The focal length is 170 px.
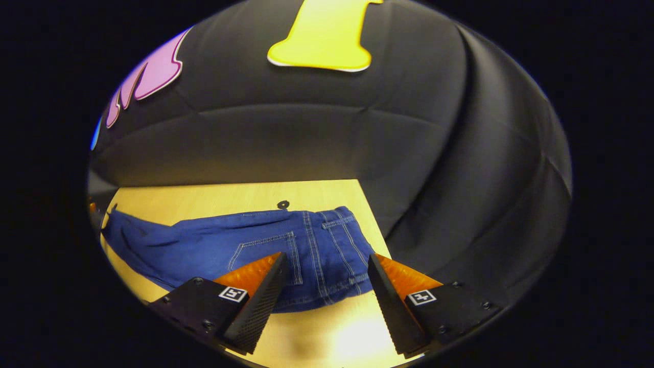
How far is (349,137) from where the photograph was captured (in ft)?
1.057

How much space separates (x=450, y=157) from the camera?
0.365 meters

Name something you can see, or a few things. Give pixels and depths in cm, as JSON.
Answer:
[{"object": "jeans", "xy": [245, 248], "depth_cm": 21.9}, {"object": "table", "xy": [327, 191], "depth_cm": 39.8}, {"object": "waist", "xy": [335, 250], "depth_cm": 22.3}]

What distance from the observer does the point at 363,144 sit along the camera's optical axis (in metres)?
0.342

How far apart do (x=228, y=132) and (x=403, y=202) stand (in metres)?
0.553

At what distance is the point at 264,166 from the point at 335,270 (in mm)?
289

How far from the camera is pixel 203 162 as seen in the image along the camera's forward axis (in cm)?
30.6

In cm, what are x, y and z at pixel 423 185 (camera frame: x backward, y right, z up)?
(-47.1, 31.2, 1.0)

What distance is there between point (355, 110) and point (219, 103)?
25.3 centimetres

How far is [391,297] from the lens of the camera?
0.069m

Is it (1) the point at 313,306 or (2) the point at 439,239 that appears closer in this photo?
(1) the point at 313,306

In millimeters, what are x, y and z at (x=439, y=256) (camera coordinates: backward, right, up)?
(-425, 387, -271)

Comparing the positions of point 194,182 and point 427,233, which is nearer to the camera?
point 194,182

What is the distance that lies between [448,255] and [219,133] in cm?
74.4

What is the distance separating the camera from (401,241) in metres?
0.560

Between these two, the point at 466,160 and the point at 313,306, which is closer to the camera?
the point at 313,306

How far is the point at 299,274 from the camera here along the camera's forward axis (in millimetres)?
192

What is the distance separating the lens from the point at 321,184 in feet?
1.357
